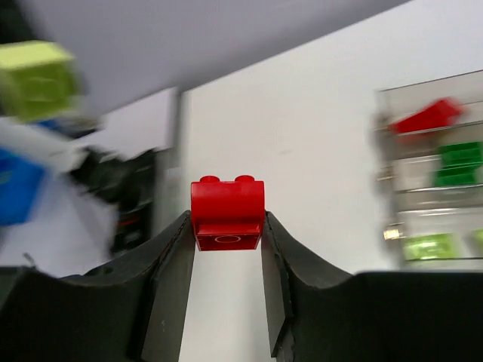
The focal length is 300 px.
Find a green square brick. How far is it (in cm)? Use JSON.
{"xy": [38, 82], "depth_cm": 14.1}
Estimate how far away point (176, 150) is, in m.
0.62
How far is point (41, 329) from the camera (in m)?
0.04
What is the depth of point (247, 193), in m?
0.13
